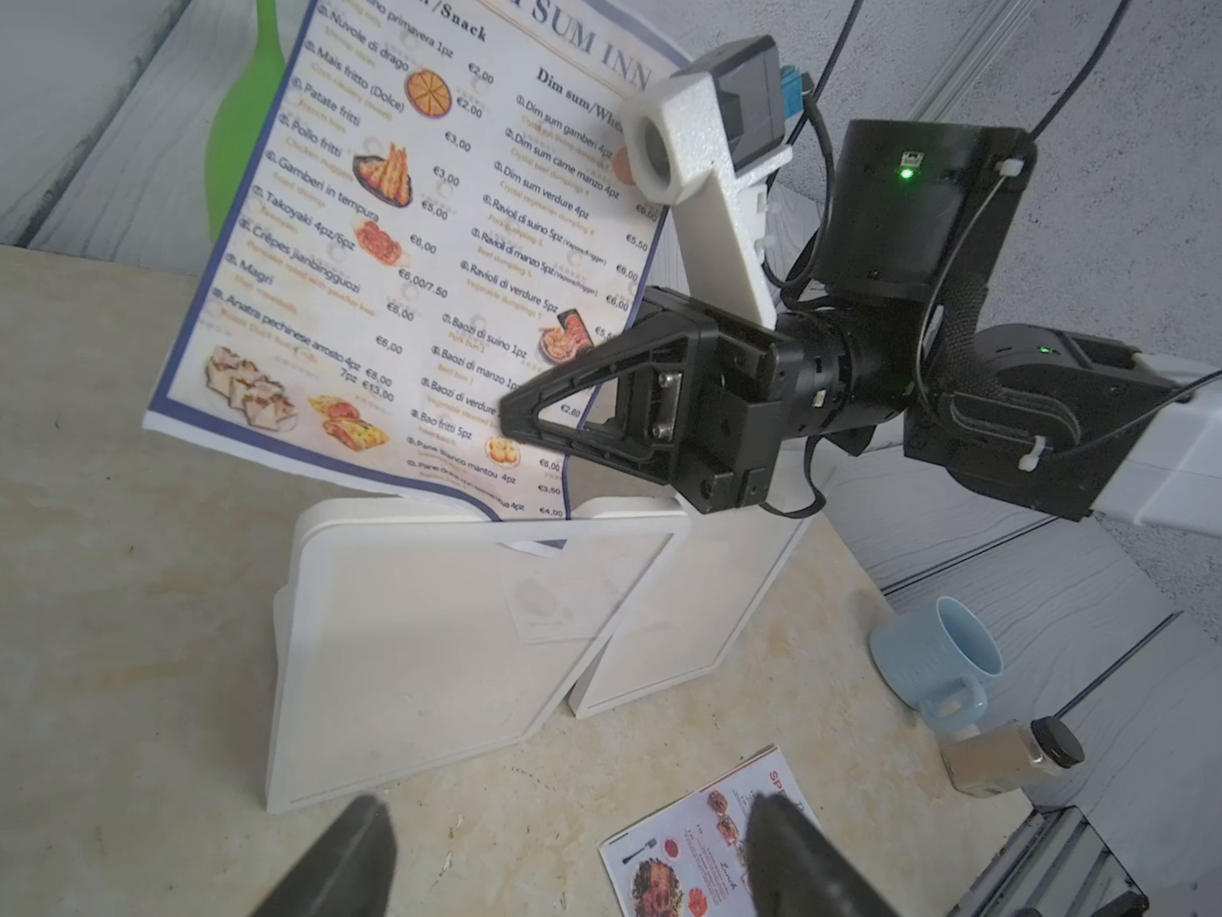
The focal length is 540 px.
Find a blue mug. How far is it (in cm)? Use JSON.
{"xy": [933, 647], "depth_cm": 55.7}
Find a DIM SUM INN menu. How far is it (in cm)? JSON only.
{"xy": [437, 241], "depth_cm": 18.3}
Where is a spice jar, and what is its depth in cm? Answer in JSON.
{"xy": [1013, 757], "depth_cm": 50.7}
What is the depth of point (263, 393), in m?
0.166
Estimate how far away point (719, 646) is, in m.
0.466
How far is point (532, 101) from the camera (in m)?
0.180
